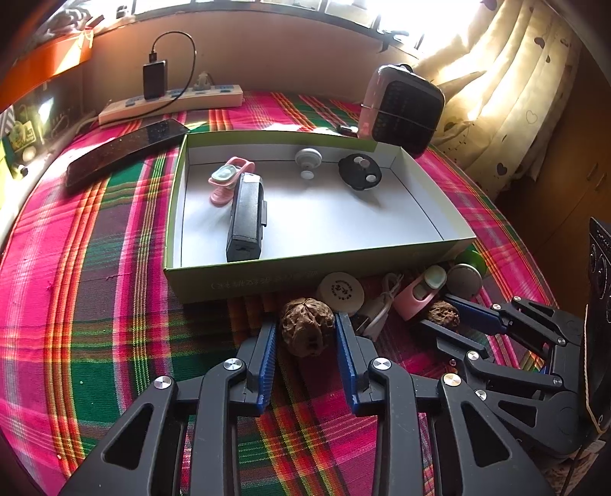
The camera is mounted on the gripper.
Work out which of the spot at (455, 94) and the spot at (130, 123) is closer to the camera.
The spot at (130, 123).
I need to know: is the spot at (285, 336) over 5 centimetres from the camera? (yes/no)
Yes.
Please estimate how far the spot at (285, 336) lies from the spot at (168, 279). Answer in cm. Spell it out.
Six centimetres.
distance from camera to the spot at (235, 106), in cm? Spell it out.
Thirty-two centimetres.
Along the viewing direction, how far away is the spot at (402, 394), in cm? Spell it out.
Six centimetres.
